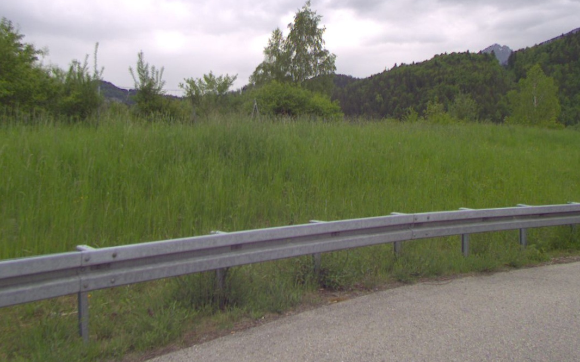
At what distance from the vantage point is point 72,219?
6.58 meters

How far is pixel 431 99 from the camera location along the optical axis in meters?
42.8

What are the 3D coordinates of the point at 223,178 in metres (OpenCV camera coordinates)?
(-1.10, -0.04, 8.87)

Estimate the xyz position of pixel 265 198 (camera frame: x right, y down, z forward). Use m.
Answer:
(-0.42, 0.27, 8.91)

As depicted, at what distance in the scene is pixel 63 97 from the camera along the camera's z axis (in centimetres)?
1380

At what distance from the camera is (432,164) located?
41.7 feet

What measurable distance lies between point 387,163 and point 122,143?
5.59 m

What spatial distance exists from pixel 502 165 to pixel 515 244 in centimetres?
639

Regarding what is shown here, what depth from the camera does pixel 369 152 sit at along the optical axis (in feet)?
40.5

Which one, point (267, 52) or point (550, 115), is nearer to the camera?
point (267, 52)

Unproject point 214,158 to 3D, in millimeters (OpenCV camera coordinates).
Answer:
(-1351, -386, 9501)

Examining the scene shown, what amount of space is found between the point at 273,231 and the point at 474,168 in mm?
7013

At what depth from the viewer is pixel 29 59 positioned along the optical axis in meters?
13.5

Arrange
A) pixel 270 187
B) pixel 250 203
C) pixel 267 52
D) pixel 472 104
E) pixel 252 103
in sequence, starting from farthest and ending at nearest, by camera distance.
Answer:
1. pixel 267 52
2. pixel 472 104
3. pixel 252 103
4. pixel 270 187
5. pixel 250 203

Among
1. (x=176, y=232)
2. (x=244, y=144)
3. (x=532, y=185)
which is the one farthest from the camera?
(x=532, y=185)

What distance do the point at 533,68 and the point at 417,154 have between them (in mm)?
54535

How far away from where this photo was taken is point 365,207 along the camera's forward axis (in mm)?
8124

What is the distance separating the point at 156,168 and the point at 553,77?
60456 mm

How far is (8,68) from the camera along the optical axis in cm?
1227

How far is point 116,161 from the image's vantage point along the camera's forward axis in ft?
26.9

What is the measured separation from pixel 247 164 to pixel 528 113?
2291 inches

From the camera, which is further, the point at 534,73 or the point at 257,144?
the point at 534,73

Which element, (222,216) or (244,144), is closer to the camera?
(222,216)
